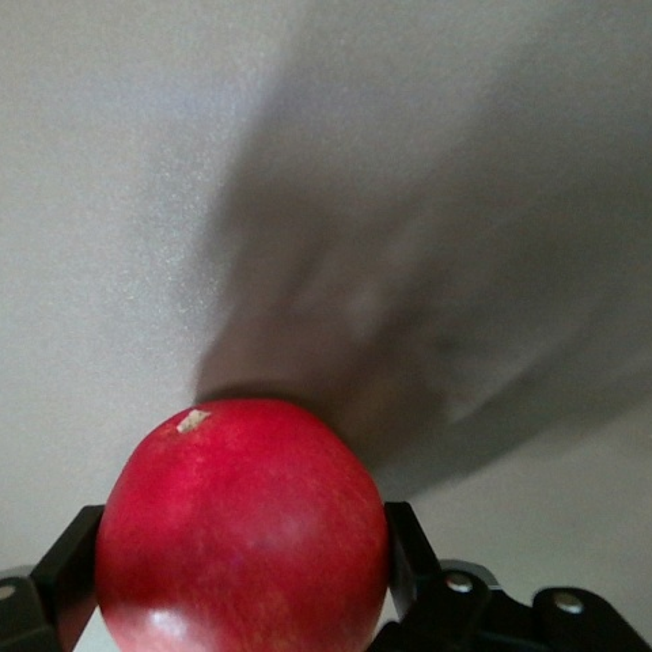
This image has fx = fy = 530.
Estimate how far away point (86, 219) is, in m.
0.137
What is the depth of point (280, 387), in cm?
15.1
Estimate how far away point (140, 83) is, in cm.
11.4
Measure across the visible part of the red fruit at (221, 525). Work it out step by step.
Actual size ≈ 6.6 cm
Opposite edges: (101, 525), (386, 525)
Size in the image = 386 - 101 = 285 px
